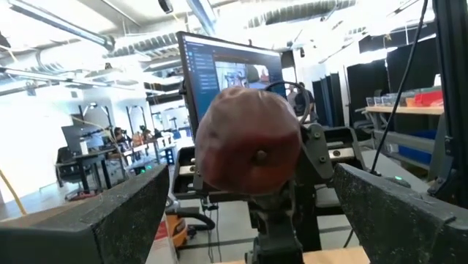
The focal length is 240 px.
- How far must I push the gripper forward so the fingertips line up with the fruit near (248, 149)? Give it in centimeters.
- 1.8 centimeters
